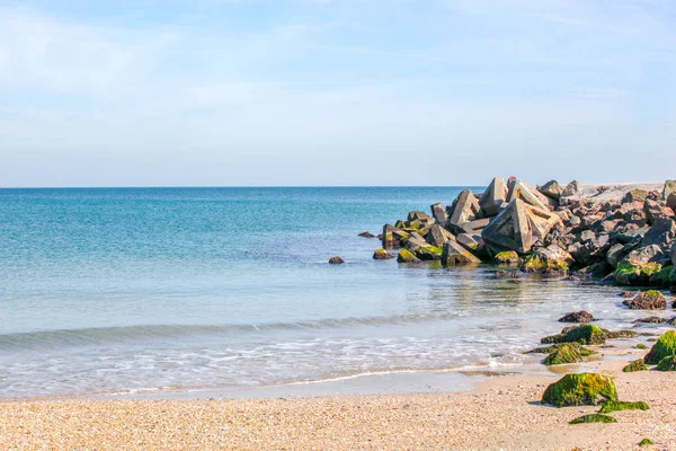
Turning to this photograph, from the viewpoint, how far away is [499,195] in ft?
112

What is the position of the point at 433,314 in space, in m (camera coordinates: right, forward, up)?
(2.44, 19.09, -2.27)

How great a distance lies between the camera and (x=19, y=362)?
13820 mm

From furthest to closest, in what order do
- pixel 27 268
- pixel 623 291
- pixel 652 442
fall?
pixel 27 268 → pixel 623 291 → pixel 652 442

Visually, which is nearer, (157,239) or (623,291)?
(623,291)

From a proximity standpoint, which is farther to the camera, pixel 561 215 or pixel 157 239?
pixel 157 239

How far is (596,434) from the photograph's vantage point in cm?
855

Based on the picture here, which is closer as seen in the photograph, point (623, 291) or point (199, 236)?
point (623, 291)

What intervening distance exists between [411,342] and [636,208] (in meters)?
18.0

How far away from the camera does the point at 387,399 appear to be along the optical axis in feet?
35.8

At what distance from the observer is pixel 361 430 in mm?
9172

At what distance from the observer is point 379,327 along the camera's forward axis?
17.3 meters

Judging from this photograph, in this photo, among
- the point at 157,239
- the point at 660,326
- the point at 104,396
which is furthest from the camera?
the point at 157,239

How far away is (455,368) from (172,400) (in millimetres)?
4966

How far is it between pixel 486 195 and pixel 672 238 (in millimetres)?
12015

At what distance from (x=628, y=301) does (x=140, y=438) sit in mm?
14764

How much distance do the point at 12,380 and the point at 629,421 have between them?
31.6 feet

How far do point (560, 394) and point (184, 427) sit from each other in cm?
500

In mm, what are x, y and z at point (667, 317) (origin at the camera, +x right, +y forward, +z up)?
(7807, 17625, -2175)

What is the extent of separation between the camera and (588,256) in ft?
88.6

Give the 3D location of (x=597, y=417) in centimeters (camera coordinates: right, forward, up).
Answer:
(318, 910, -235)

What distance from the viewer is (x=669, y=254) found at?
2294cm

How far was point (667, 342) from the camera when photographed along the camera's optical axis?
1255 cm
